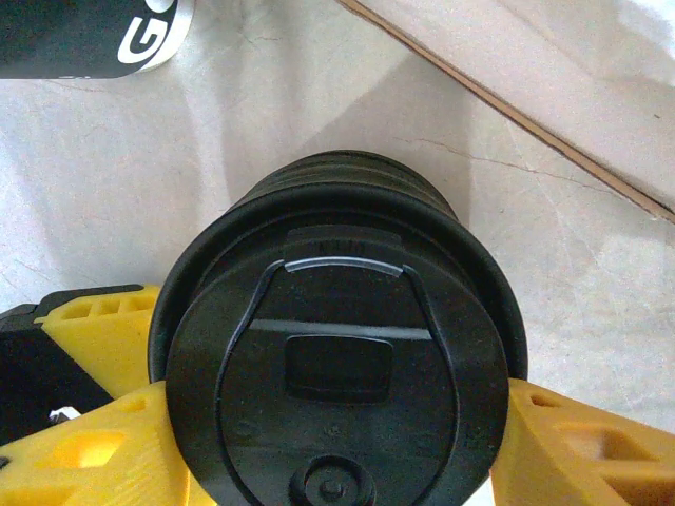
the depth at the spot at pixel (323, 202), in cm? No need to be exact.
Looks like 9 cm.
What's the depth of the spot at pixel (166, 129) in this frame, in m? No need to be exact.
Approximately 0.17 m.
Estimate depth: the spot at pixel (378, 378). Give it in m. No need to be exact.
About 0.08 m.
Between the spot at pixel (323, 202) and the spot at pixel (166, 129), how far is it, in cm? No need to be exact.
It's about 11 cm.
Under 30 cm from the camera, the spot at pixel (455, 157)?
Yes.
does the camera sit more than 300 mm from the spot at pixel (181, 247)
No.
